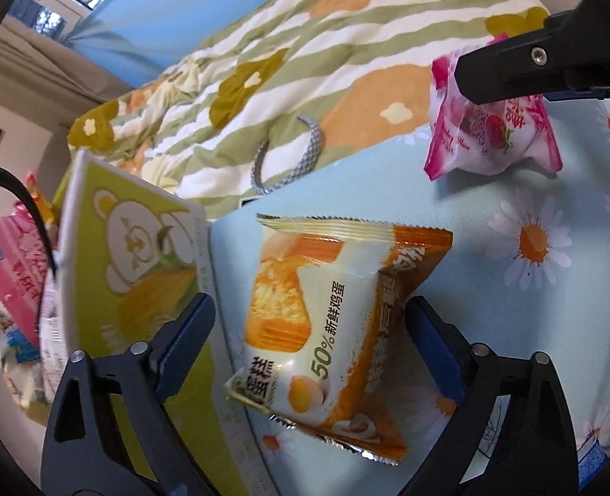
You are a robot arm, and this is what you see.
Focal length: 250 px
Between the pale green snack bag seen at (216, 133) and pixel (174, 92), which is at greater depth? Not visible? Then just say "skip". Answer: skip
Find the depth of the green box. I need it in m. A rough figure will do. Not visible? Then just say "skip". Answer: 0.10 m
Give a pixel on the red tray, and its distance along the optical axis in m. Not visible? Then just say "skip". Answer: skip
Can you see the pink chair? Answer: No
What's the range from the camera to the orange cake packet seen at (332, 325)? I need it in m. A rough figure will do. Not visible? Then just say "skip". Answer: 0.09 m
